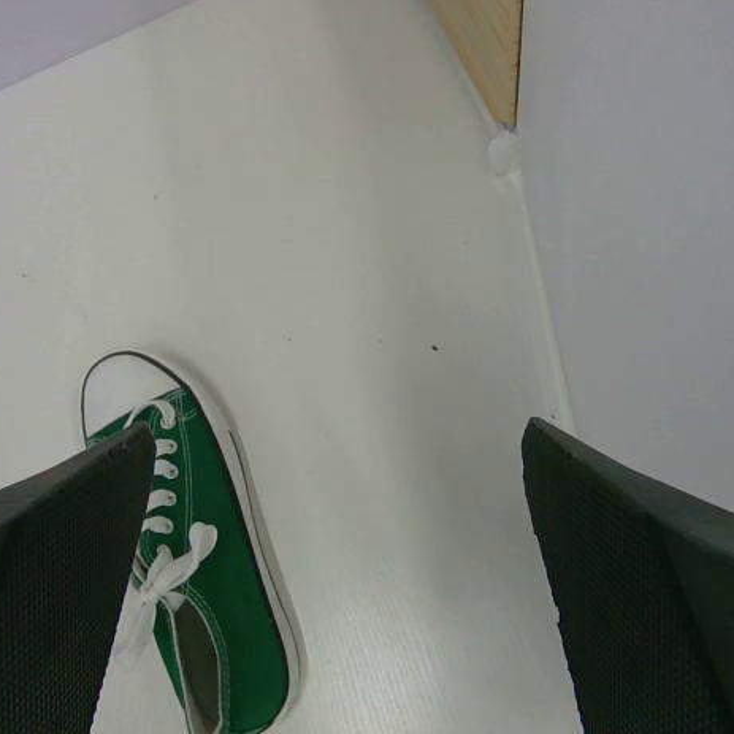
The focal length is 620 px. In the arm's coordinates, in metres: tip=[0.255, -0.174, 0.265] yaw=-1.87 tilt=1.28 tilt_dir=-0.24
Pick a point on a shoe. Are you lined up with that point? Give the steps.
Shoe: pixel (213, 603)
Spot straight below the gripper: (425, 541)
Error right in the picture ≈ -0.115 m
Error up in the picture ≈ -0.035 m
Picture right, in the arm's axes = (cos(yaw), sin(yaw)) = (cos(-1.87), sin(-1.87)) = (-0.295, -0.956)
Picture up, in the arm's axes = (-sin(yaw), cos(yaw)) = (0.956, -0.295)
Move = error right × picture right + error up × picture up = -0.115 × (-0.295, -0.956) + (-0.035) × (0.956, -0.295) = (0.000, 0.120) m
New position = tip + move = (0.255, -0.174) + (0.000, 0.120) = (0.255, -0.054) m
Length of the move = √(0.000² + 0.120²) = 0.120 m
Lined up (within 0.02 m)? 0.120 ≥ 0.02, so no
